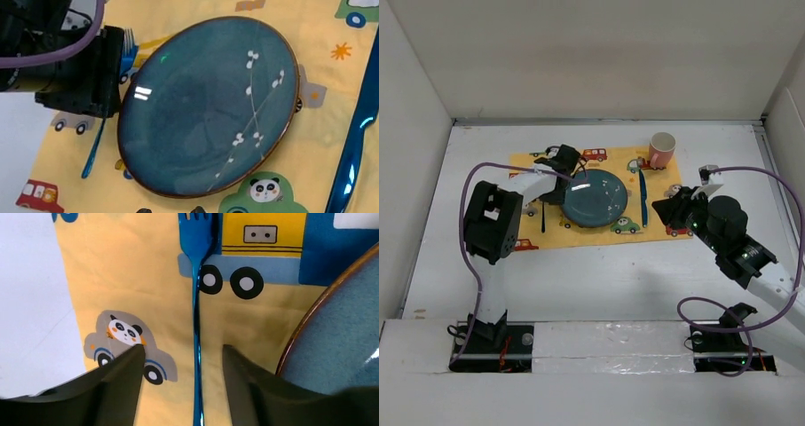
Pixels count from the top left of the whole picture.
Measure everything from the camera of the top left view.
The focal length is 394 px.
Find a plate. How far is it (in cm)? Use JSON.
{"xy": [208, 108], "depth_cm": 42.8}
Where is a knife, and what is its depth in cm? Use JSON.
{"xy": [358, 128], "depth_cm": 34.1}
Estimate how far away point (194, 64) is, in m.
0.454
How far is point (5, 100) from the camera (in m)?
0.670
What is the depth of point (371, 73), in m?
0.351
